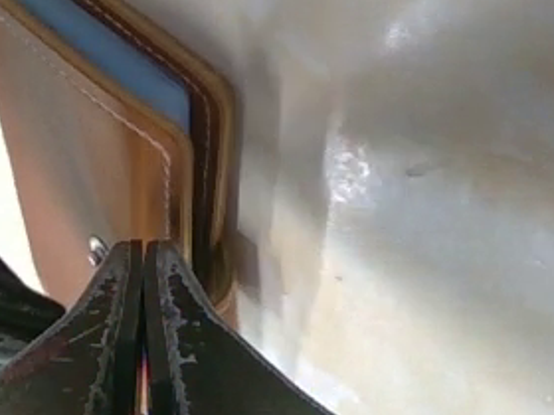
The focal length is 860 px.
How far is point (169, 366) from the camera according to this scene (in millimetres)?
92

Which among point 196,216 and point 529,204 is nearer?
point 529,204

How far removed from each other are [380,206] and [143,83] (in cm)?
4.8

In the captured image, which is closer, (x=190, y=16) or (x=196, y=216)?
(x=190, y=16)

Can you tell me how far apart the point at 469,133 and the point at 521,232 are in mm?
16

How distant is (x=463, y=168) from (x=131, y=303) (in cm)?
4.9

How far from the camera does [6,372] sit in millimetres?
89

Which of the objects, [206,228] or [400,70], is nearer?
[400,70]

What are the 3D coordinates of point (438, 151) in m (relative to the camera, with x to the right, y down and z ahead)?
(0.022, -0.008, 0.124)

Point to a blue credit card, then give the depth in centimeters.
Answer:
(92, 40), 15.9 centimeters

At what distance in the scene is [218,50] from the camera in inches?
5.78

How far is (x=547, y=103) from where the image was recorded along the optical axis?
0.347 ft

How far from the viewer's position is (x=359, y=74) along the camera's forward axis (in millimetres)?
126

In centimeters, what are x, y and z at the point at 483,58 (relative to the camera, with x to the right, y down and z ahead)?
(2.5, -1.9, 10.9)

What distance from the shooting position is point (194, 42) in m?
0.150

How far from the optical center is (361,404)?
0.599 feet

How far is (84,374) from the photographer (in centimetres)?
8.8
